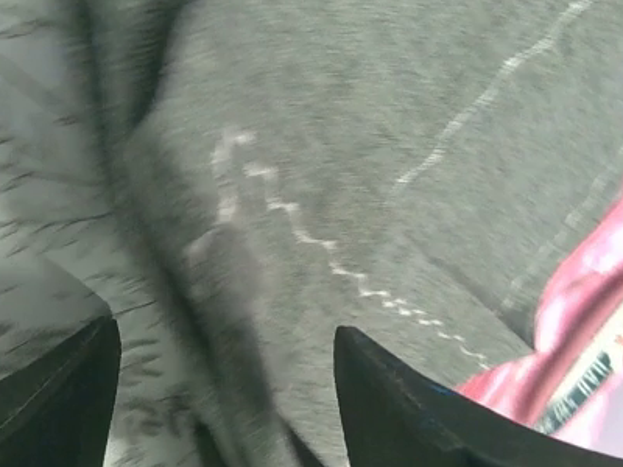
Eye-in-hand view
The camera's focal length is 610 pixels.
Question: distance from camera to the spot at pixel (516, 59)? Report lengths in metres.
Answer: 0.22 m.

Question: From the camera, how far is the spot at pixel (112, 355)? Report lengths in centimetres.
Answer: 14 cm.

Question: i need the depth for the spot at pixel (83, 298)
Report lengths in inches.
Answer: 5 in.

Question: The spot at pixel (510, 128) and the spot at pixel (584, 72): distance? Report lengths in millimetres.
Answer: 47 mm.

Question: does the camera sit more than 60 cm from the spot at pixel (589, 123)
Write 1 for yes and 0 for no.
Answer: 0

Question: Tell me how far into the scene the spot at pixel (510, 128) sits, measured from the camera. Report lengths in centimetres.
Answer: 24 cm.

